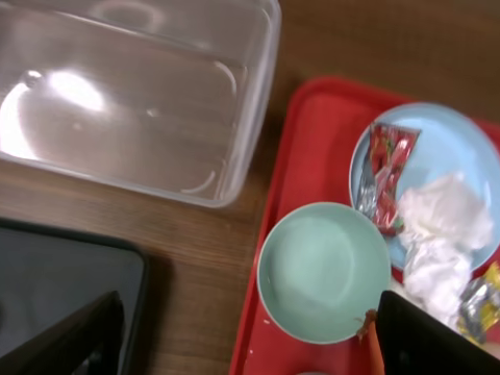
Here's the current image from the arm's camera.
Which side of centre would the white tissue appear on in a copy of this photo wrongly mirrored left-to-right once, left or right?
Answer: left
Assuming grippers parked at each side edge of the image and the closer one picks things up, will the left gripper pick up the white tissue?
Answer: no
